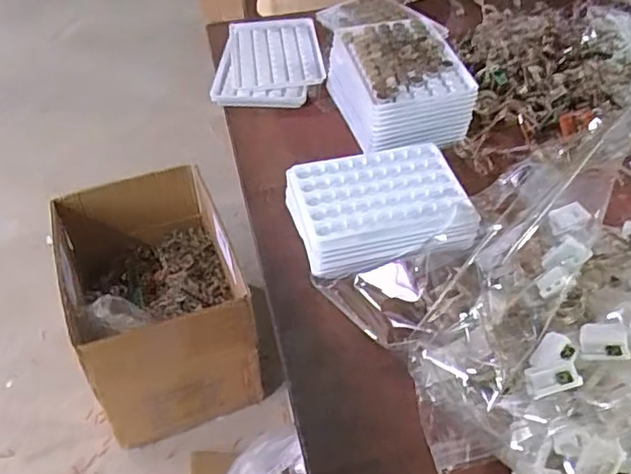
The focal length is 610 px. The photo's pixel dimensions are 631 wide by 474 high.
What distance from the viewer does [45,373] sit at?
123.0 cm

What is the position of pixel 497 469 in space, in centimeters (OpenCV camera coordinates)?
(10.4, 13.2, 34.6)

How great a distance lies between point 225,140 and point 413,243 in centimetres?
131.8

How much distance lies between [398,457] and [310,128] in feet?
1.051

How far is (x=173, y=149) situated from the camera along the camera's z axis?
1723 mm

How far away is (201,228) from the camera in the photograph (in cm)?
129.8

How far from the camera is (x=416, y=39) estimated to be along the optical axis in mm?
560

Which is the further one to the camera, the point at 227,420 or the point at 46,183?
the point at 46,183

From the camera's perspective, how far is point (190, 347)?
970mm

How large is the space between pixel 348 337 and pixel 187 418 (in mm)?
758

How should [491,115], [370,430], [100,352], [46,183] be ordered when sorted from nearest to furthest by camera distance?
[370,430], [491,115], [100,352], [46,183]

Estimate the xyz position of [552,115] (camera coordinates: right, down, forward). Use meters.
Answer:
(0.223, -0.115, 0.572)

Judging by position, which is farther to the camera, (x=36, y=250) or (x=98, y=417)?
(x=36, y=250)

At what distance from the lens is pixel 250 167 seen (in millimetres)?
545

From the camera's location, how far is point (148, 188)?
1232mm

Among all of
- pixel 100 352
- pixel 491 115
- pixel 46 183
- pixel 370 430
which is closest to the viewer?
pixel 370 430

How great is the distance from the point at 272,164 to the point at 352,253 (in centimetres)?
13.7

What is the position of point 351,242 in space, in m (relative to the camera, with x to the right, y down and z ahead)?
(0.026, 0.004, 0.439)

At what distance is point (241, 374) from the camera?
1054mm

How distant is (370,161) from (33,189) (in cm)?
147.0

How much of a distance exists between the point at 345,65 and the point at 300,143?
0.085 meters

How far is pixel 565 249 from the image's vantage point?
15.53 inches

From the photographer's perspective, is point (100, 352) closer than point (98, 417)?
Yes
